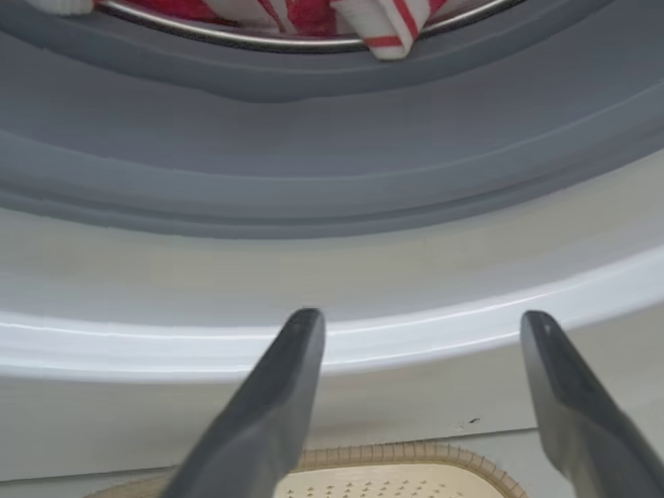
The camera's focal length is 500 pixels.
Q: Seen from the camera, which is farther off, pixel x=268, y=242 or pixel x=155, y=376?
A: pixel x=155, y=376
Q: Seen from the camera, which is farther off, pixel x=7, y=24 or pixel x=364, y=366?
A: pixel x=364, y=366
Q: Seen from the camera, which is farther off, pixel x=377, y=47 or pixel x=229, y=179?
A: pixel x=377, y=47
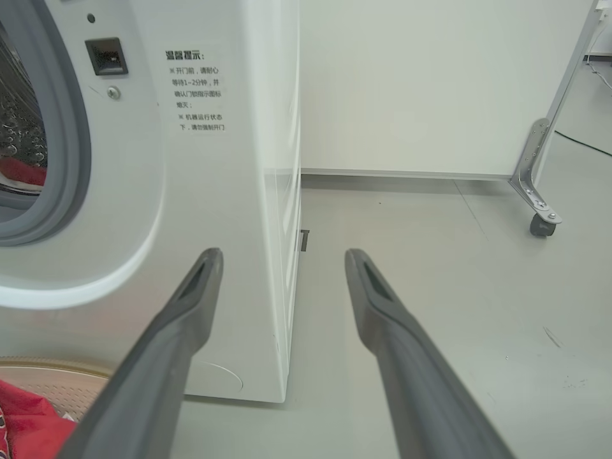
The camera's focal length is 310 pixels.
Q: Seen from the camera, which is farther off, the printed notice at x=198, y=90 or the caster at x=542, y=224?
A: the caster
Q: Seen from the camera, which is farther off, pixel x=157, y=72 or pixel x=276, y=259?
A: pixel x=276, y=259
Q: Seen from the camera, which is farther off, pixel x=602, y=148 or pixel x=20, y=319?
A: pixel x=602, y=148
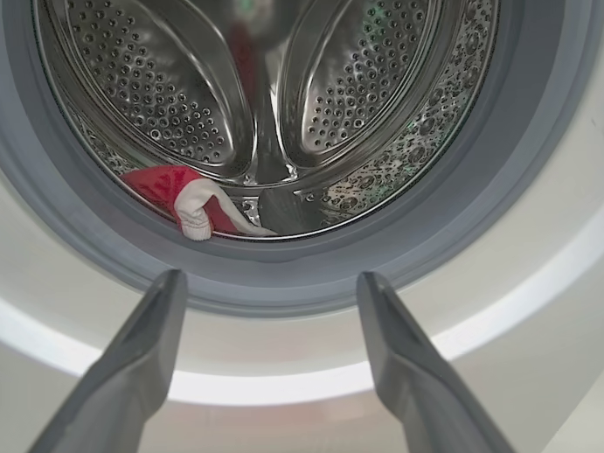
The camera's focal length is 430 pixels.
Q: Seen from the camera, which is farther off, pixel x=310, y=386 or pixel x=541, y=35?
A: pixel x=310, y=386
Q: Seen from the camera, which is farther off, pixel x=211, y=417 or pixel x=43, y=188?
A: pixel x=211, y=417
Q: Seen from the camera, which is farther off, pixel x=377, y=223 or pixel x=121, y=250?
A: pixel x=377, y=223
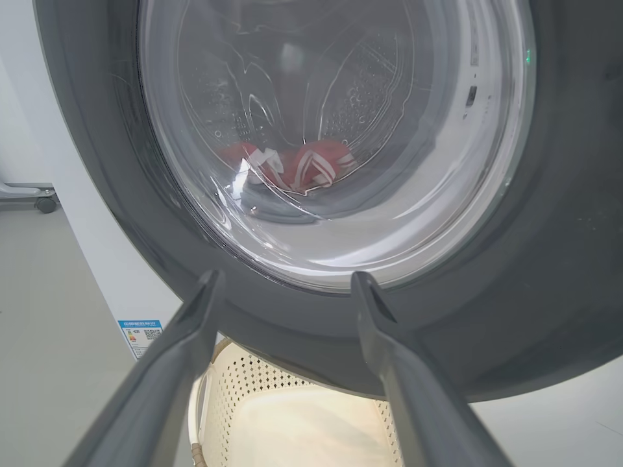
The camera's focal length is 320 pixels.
Q: Seen from the camera, which is farther off, pixel x=245, y=439 or pixel x=359, y=70?
A: pixel x=245, y=439
Q: Seen from the camera, which is farther off, pixel x=36, y=185 or the clothes at x=306, y=165?
A: pixel x=36, y=185
Q: Seen from the camera, which is farther off, pixel x=136, y=342 or pixel x=464, y=80?
A: pixel x=136, y=342
